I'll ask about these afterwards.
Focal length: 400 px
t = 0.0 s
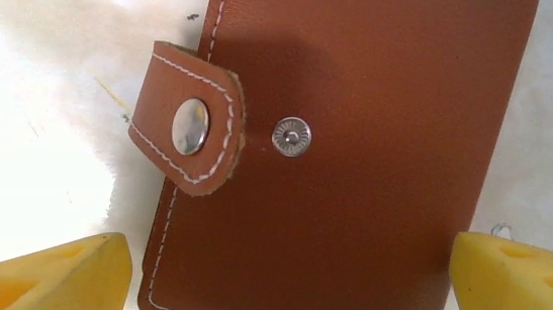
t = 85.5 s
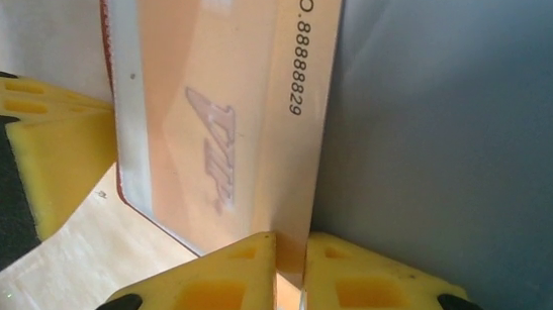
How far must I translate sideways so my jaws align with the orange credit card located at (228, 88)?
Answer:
Left by 1.3 centimetres.
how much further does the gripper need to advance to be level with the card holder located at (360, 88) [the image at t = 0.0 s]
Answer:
1.5 centimetres.
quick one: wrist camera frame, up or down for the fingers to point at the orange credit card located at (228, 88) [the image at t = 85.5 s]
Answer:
Up.
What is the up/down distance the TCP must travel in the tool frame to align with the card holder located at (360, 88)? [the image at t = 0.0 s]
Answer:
Up by 3.6 centimetres.
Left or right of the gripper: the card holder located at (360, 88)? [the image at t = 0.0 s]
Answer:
Right.
